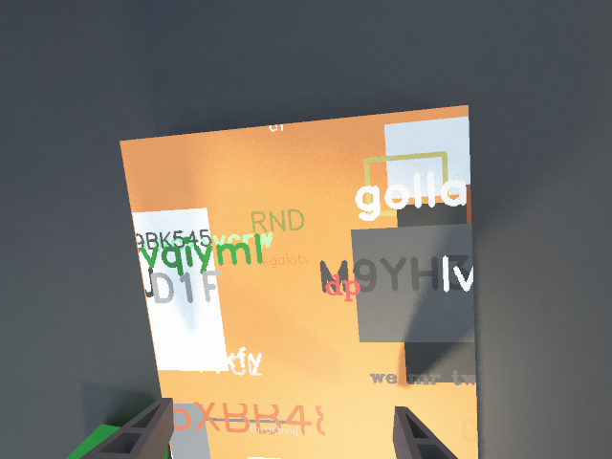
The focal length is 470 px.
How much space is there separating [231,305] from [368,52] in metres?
0.113

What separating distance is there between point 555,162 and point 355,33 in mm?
92

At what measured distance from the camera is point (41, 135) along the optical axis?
0.222m

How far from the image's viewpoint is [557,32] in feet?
0.564

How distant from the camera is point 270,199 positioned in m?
0.172

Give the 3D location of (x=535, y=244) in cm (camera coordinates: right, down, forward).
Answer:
(9.2, 0.6, 18.8)

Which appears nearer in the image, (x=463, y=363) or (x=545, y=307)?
(x=463, y=363)

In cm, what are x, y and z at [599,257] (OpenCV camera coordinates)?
(11.5, 1.1, 18.5)

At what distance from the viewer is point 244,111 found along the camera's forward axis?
0.201 m

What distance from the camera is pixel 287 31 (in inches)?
7.50

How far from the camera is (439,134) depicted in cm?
15.6

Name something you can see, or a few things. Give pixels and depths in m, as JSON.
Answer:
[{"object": "book", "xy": [310, 283], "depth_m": 0.175}]

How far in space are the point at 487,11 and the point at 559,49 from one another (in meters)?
0.030

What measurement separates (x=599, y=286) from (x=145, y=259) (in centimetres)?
18.0

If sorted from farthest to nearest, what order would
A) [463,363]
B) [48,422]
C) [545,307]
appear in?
[48,422] → [545,307] → [463,363]

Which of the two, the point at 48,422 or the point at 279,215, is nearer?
the point at 279,215

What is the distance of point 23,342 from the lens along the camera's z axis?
9.83 inches

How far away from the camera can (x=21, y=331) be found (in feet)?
0.815
